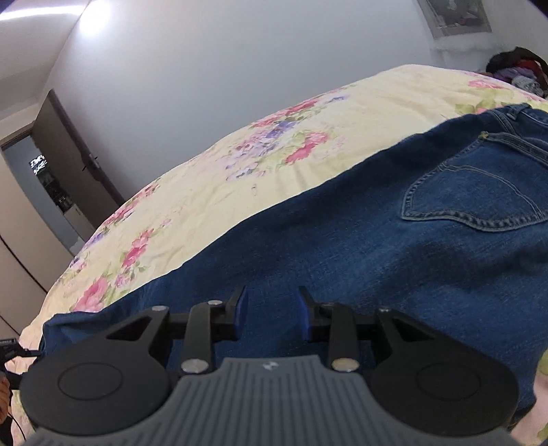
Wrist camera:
Operator: the camera and point x=160, y=316 more than 0.13 ft apart? Answer yes or no.
Robot: yes
Operator: In this picture, how far from the camera is point x=58, y=199? Report lengths in feet.
Robot: 10.2 ft
Operator: Distance of point x=138, y=169 from the lens? Report lengths in feet.
Robot: 7.2 ft
Operator: Which one is deeper in the image, point x=281, y=409 or point x=241, y=113?
Robot: point x=241, y=113
Operator: is point x=256, y=145 further away than 1.2 ft from cam
Answer yes or no.
Robot: yes
